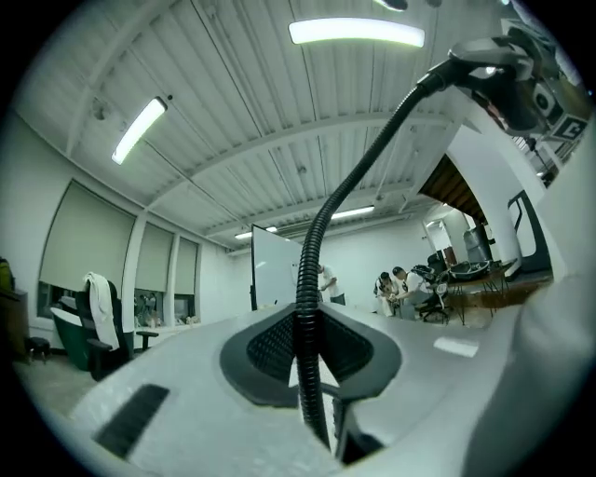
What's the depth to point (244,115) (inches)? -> It's about 49.1 in away.
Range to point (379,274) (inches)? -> The depth is 143.9 in.
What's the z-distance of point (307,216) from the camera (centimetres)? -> Its depth is about 370.1 cm.
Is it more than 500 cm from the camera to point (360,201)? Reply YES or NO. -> NO
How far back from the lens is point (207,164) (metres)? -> Somewhere near 1.666 m.
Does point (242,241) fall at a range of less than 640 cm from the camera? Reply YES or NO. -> YES
